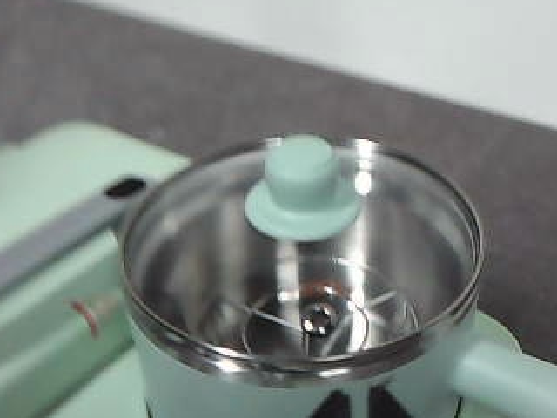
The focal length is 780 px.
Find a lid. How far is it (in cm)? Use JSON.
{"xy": [296, 260], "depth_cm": 40.8}
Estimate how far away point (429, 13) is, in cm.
75.1
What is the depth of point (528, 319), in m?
0.522
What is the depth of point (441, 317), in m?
0.307
